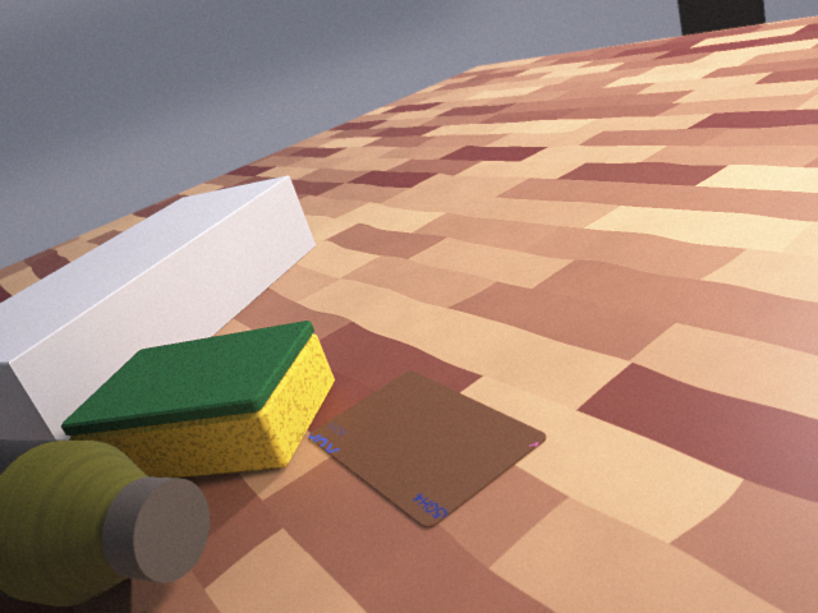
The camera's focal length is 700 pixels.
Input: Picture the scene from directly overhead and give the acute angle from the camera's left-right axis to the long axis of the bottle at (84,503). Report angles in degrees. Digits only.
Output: 23
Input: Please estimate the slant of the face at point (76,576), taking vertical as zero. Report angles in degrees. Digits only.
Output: 9
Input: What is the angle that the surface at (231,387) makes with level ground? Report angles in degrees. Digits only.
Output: 0
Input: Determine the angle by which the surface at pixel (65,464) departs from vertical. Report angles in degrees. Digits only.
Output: 64
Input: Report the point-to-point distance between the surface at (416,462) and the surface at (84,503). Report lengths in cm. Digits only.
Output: 10.6
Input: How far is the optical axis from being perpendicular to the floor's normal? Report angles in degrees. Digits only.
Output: 24
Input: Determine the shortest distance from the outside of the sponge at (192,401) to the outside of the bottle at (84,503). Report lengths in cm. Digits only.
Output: 1.5
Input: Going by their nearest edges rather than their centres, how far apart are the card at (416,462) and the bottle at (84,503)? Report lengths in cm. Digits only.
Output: 5.3
